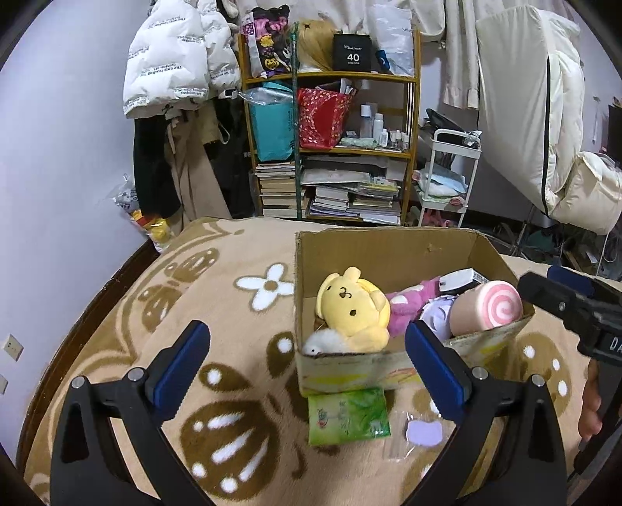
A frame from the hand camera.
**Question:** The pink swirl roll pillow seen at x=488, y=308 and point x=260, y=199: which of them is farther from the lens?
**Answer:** point x=260, y=199

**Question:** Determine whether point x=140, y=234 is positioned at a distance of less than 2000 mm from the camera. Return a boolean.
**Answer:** True

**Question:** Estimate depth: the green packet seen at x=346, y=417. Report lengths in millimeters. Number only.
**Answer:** 182

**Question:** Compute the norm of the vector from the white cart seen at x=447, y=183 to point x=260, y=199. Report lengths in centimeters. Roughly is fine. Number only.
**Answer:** 82

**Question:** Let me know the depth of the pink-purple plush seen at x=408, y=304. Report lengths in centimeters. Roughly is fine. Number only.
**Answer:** 24

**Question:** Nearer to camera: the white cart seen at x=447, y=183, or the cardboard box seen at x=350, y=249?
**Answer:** cardboard box

